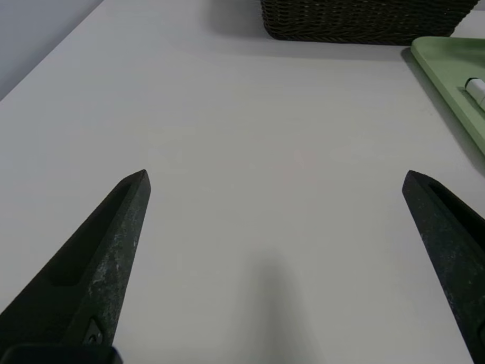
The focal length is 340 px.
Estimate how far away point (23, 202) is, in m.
0.24
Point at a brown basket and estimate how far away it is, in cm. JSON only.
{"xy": [358, 21], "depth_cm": 40.9}
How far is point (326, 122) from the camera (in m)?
0.31
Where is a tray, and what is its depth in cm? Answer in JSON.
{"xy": [454, 59], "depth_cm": 39.5}
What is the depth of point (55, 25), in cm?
41.1
